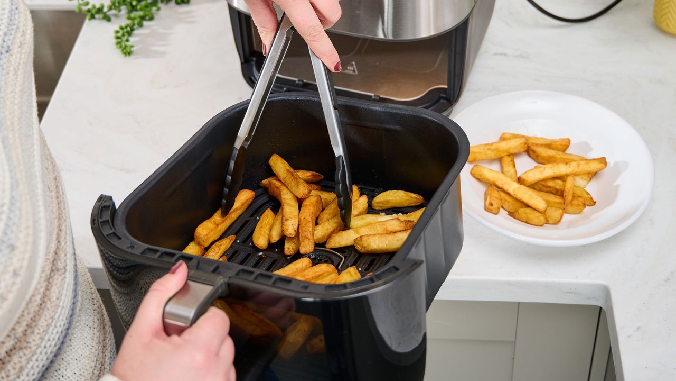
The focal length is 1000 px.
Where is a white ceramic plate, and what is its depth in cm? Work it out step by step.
Location: (586, 141)
Endpoints: (453, 118), (649, 198)
Size in the image = sqrt((649 - 453)**2 + (198 - 118)**2) = 212 px
Real size ~ 26.1 cm
Depth = focal length * real size / size in the image = 1000 * 26.1 / 212 = 123.1 cm
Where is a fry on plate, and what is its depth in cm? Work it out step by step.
Location: (497, 149)
Endpoints: (469, 155), (527, 142)
Size in the image = sqrt((527 - 469)**2 + (155 - 142)**2) = 59 px
Real size ~ 7.3 cm
Depth = focal length * real size / size in the image = 1000 * 7.3 / 59 = 123.7 cm
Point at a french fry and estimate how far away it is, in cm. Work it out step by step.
Location: (562, 170)
Endpoints: (518, 178), (606, 162)
Size in the image = sqrt((606 - 518)**2 + (178 - 162)**2) = 89 px
Real size ~ 10.4 cm
Depth = focal length * real size / size in the image = 1000 * 10.4 / 89 = 116.9 cm
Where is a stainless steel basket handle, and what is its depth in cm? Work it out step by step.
Location: (189, 304)
Endpoints: (164, 327), (223, 281)
Size in the image = sqrt((223 - 164)**2 + (327 - 281)**2) = 75 px
Real size ~ 6.3 cm
Depth = focal length * real size / size in the image = 1000 * 6.3 / 75 = 84.0 cm
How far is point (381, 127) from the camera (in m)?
1.09
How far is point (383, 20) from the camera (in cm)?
116.0
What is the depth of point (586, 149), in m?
1.26
